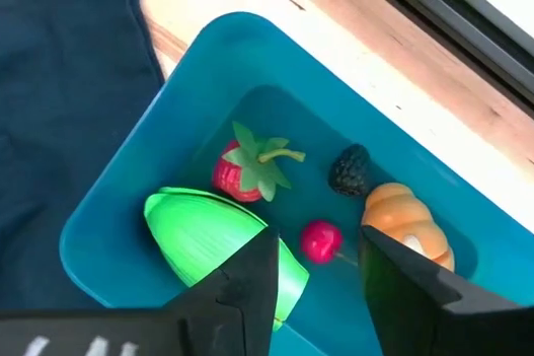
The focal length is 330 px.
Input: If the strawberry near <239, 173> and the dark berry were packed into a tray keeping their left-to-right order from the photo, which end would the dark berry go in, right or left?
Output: right
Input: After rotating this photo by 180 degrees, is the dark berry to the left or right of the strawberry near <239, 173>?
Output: left
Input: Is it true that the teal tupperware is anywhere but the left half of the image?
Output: no
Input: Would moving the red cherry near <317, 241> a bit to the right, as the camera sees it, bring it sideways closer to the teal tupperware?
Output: no
